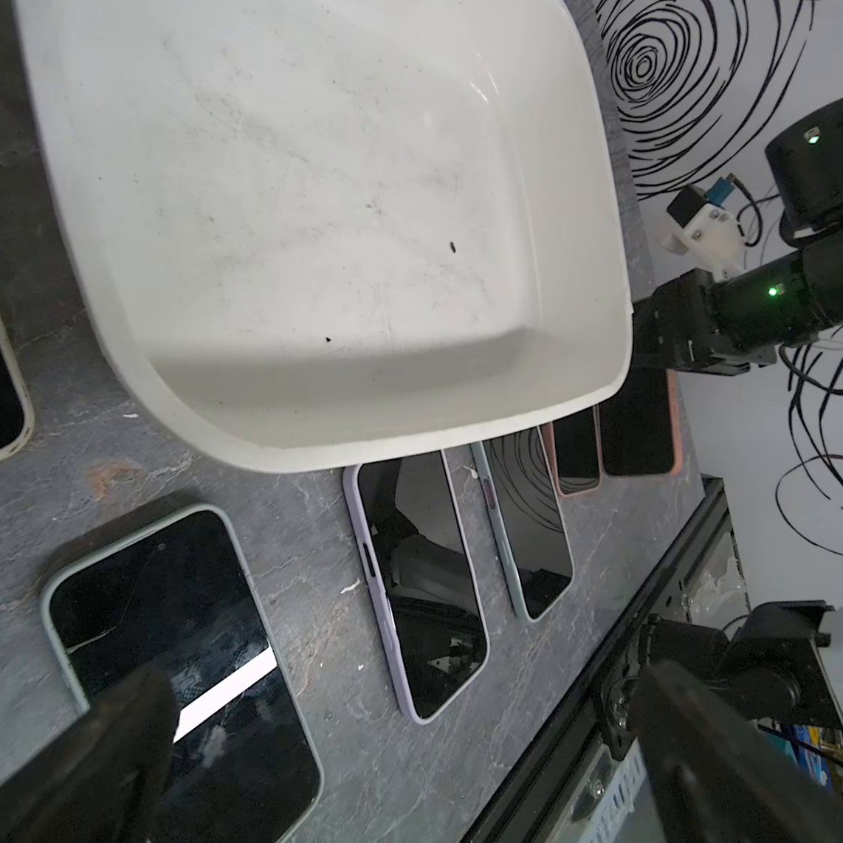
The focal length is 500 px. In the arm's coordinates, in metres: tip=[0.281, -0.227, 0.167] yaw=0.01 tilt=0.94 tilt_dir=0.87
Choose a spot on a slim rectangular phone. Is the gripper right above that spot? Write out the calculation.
Slim rectangular phone: pixel (159, 601)
Where the gripper would land: (162, 589)
Error right in the picture ~ -0.001 m
Error up in the picture ~ -0.004 m
Picture right, in the arm's axes = (cos(yaw), sin(yaw)) = (cos(0.01), sin(0.01)) = (1.000, 0.010)
Picture up, in the arm's axes = (-sin(yaw), cos(yaw)) = (-0.010, 1.000)
Move = error right * picture right + error up * picture up = -0.001 * (1.000, 0.010) + (-0.004) * (-0.010, 1.000) = (-0.001, -0.004) m
Target = tip + move = (0.281, -0.227) + (-0.001, -0.004) = (0.280, -0.231) m
Distance to move = sqrt((-0.001)**2 + (-0.004)**2) = 0.004 m
Lined up (within 0.02 m)? 0.004 < 0.02, so yes
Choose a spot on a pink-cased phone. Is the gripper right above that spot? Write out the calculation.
Pink-cased phone: pixel (380, 601)
Where the gripper would land: (162, 589)
Error right in the picture ~ 0.116 m
Error up in the picture ~ -0.017 m
Picture right, in the arm's axes = (cos(yaw), sin(yaw)) = (cos(0.01), sin(0.01)) = (1.000, 0.010)
Picture up, in the arm's axes = (-sin(yaw), cos(yaw)) = (-0.010, 1.000)
Move = error right * picture right + error up * picture up = 0.116 * (1.000, 0.010) + (-0.017) * (-0.010, 1.000) = (0.116, -0.016) m
Target = tip + move = (0.281, -0.227) + (0.116, -0.016) = (0.397, -0.243) m
Distance to move = sqrt(0.116**2 + (-0.016)**2) = 0.117 m
Lined up (within 0.02 m)? 0.117 >= 0.02, so no
